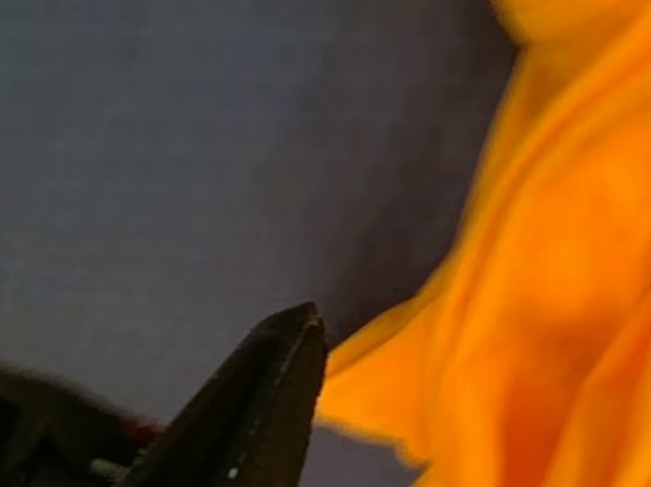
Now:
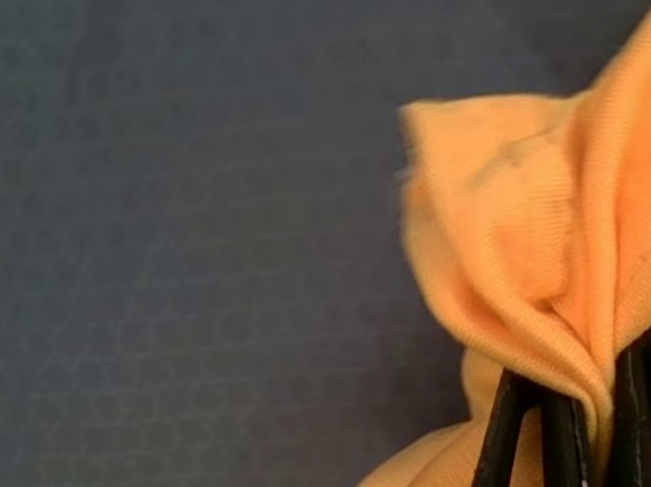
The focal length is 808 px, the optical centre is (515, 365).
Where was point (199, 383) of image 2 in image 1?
out of view
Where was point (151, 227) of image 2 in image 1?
out of view
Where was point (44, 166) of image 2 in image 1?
out of view
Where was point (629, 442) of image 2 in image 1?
on the gripper
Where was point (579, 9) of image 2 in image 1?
out of view
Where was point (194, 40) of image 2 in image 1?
out of view
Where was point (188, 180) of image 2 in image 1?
out of view
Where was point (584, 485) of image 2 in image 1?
on the gripper
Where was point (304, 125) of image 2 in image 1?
out of view
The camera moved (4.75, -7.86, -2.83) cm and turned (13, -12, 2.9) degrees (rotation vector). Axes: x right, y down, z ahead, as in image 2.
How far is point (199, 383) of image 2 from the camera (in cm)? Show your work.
Match in image 1: out of view, so can't triangulate
Estimated depth: about 18.6 cm
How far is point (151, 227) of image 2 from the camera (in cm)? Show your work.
Match in image 1: out of view, so can't triangulate
Estimated depth: about 18.6 cm
